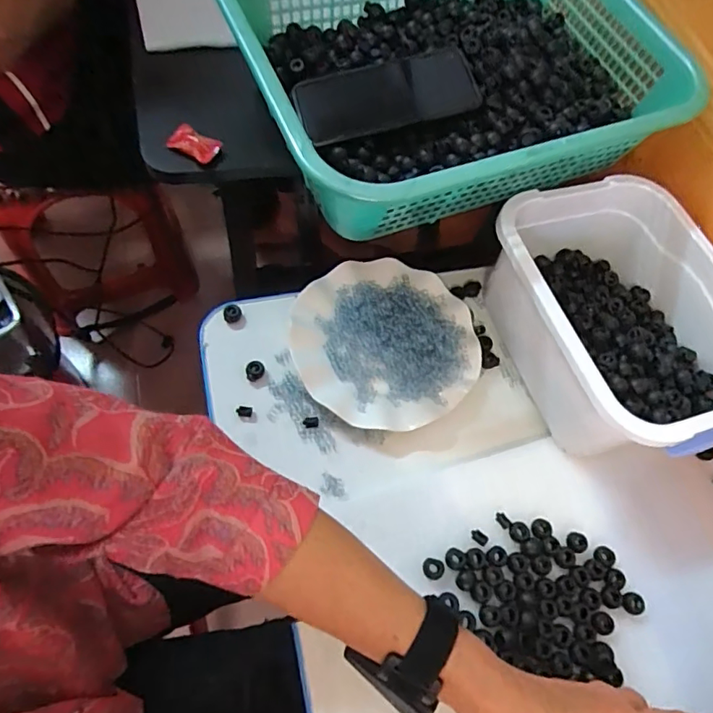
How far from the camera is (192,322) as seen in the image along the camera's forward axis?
1281mm

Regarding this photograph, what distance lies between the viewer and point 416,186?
0.36 metres

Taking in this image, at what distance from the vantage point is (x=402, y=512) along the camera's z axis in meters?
0.45

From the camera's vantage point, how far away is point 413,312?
0.52m

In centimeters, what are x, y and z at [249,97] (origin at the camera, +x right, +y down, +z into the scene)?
(-11.2, -26.9, 53.4)

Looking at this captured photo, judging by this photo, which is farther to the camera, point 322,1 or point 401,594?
point 322,1

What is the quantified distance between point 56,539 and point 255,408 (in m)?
0.24

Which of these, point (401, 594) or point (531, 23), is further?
point (531, 23)

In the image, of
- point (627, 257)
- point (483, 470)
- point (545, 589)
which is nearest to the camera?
point (545, 589)

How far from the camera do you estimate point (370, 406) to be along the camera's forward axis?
1.604 ft

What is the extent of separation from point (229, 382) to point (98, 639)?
0.26m

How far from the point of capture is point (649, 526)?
1.559 feet

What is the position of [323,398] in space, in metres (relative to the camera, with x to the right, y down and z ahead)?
(-0.031, 0.039, 0.487)

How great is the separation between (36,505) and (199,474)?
8.2 cm

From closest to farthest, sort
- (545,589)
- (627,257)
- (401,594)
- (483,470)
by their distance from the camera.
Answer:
(401,594) < (545,589) < (483,470) < (627,257)

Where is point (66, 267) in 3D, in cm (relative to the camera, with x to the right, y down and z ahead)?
(-57.6, -17.6, 101.9)

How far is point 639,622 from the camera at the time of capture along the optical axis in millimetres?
434

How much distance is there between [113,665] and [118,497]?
0.30m

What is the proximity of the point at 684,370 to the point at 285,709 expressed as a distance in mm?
486

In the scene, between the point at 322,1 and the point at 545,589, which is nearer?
the point at 545,589

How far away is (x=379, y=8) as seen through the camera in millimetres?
529

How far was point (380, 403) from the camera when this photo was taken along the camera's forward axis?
0.49m

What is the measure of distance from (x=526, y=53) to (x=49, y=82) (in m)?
0.58
